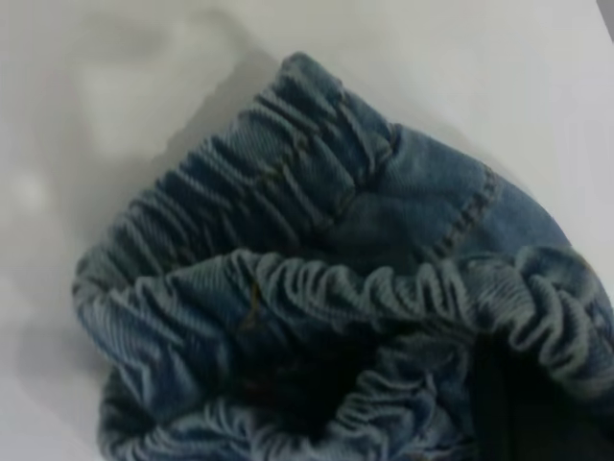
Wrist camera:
Prompt: From where the camera is, is point (578, 36) the more distant one compared to point (7, 112)? Format: JSON
Response: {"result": true}

Prompt: Compare point (429, 129) with point (3, 379): which one is closer to the camera? Format: JSON
Response: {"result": "point (3, 379)"}

Prompt: Depth reading at point (35, 303) (cm)? Round it. Format: JSON
Response: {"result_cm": 14}

